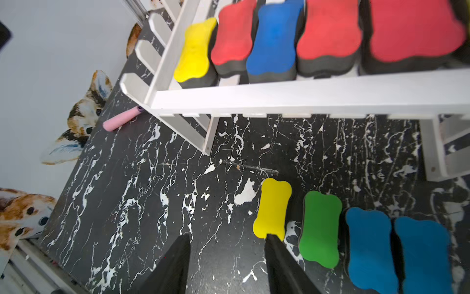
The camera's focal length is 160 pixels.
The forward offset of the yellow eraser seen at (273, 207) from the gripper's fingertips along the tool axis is 9.5 cm.
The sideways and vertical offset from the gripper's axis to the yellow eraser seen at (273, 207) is 5.7 cm right and 6.8 cm down.
